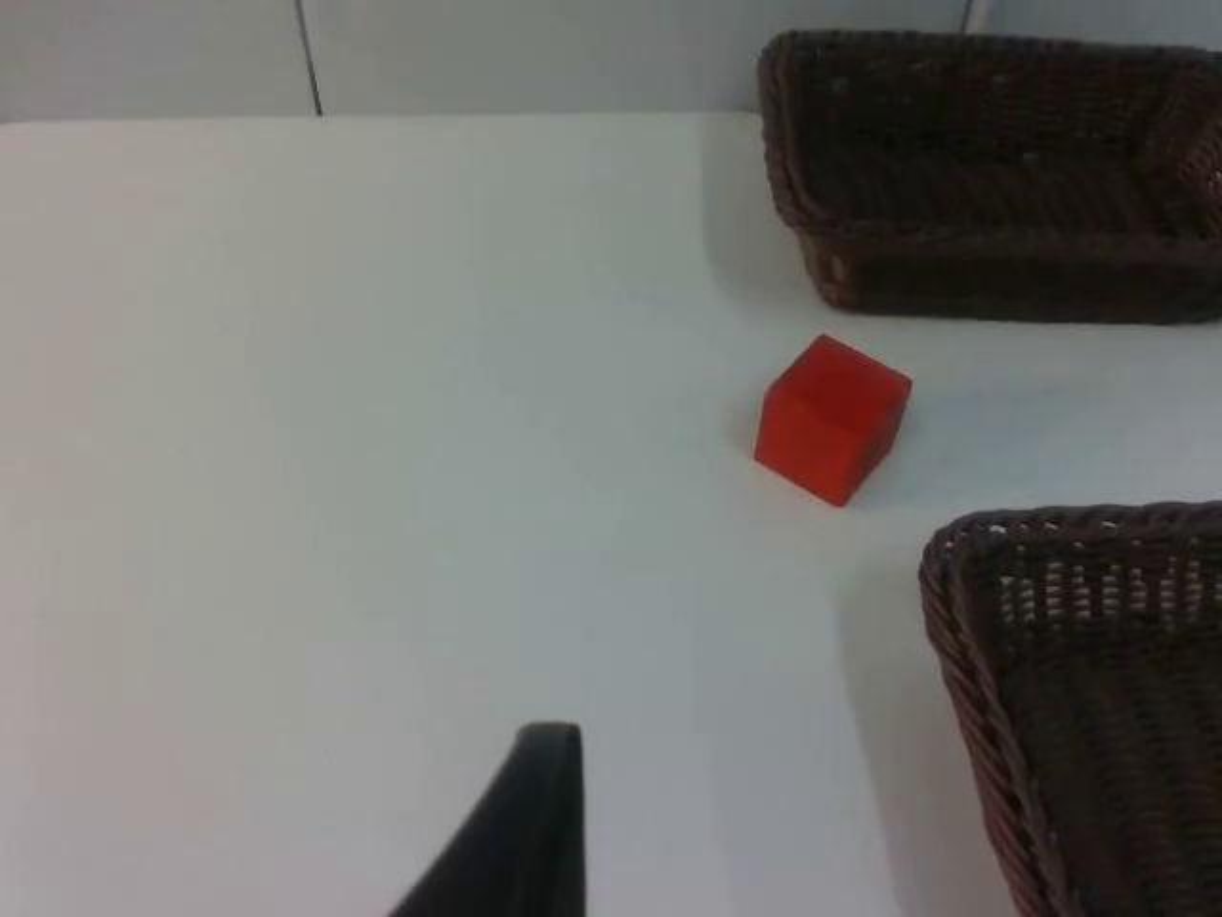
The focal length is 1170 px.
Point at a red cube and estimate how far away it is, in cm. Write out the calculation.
Pixel: (835, 419)
Endpoints: (795, 483), (862, 354)
Span in the image = sqrt((862 - 795)^2 + (483 - 354)^2) = 145 px
Physical span ≈ 6.6 cm
Distance = focal length * physical span / span in the image = 1170 * 6.6 / 145 = 53.3 cm
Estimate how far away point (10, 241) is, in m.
0.64
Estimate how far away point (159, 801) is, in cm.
43.9
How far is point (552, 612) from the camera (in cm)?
50.0
